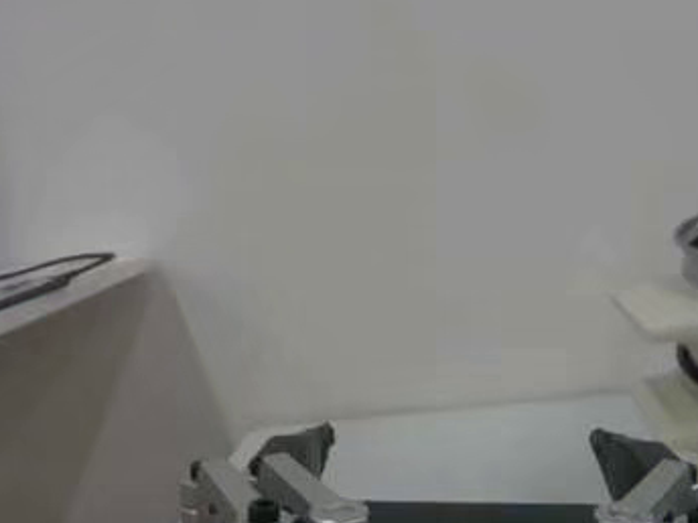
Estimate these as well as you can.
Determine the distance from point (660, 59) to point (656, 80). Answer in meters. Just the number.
0.020

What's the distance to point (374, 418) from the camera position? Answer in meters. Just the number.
0.717

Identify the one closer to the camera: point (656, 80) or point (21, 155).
point (656, 80)

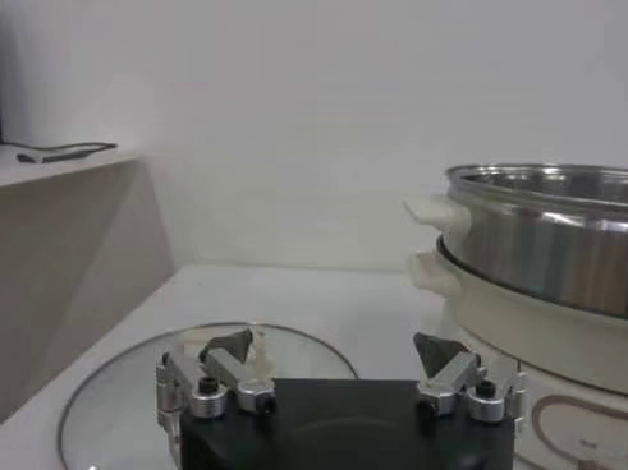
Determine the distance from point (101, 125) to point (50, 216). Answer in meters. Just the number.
0.215

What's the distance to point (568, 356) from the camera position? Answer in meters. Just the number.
0.283

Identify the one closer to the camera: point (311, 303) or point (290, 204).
point (311, 303)

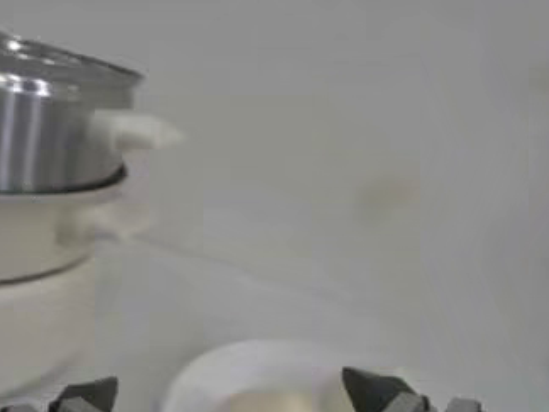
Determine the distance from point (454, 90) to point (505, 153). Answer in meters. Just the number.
0.093

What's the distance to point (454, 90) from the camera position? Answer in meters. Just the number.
0.676

